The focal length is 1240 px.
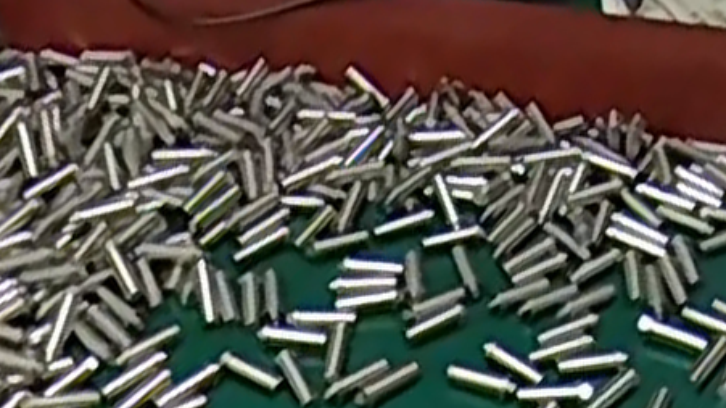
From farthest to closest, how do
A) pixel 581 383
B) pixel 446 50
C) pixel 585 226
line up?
pixel 446 50 > pixel 585 226 > pixel 581 383

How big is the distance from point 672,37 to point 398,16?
0.098m

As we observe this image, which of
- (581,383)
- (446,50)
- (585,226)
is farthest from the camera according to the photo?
(446,50)

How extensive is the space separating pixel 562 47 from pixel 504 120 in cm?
3.2

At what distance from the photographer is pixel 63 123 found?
44.0 centimetres

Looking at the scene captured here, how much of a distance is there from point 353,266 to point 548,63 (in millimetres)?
104

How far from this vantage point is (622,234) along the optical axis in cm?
40.2

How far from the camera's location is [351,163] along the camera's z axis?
429 millimetres

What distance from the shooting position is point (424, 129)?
43.6 cm

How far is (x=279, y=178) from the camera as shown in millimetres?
426

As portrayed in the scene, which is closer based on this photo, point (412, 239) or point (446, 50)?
point (412, 239)

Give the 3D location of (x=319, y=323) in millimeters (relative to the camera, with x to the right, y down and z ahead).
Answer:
(-13, 36, 379)

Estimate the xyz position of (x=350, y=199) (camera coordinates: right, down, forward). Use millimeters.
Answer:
(-4, -2, 417)

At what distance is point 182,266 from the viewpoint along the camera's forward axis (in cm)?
39.8

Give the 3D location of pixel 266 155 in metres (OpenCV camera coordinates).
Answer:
(-0.033, -0.016, 0.429)

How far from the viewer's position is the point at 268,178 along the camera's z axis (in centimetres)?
42.5

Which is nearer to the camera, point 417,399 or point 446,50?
point 417,399

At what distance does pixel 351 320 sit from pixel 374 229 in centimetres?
4.4

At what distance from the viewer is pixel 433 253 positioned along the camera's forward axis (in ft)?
1.326

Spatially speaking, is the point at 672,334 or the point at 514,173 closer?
the point at 672,334

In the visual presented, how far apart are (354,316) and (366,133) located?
83 mm

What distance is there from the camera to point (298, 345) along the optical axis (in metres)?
0.374

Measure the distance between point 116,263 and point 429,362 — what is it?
0.103 m
